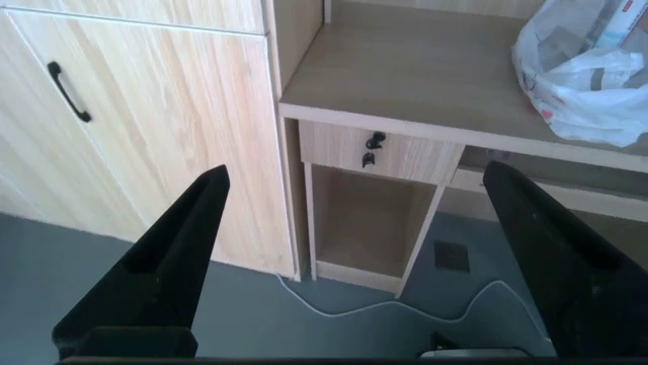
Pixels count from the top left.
**Question:** How far from the camera would you say the cabinet @ (152, 112) is? (in metres)
**Answer:** about 0.625 meters

**Question:** distance from camera to the surface at (124, 154)? (in metres)
**Answer:** about 0.734 meters

**Question:** Based on this photo, what's the distance between the surface at (124, 154) and the cabinet @ (152, 112)? (in metres)
**Answer:** about 0.176 meters

**Question:** Is the distance from the camera to the surface at (155, 210) smaller than the distance from the camera to the surface at (439, 50)? Yes or no?
**Answer:** no

**Question:** what's the real distance the surface at (228, 143) to the surface at (560, 305)
(in metres)
**Answer:** about 0.627 meters

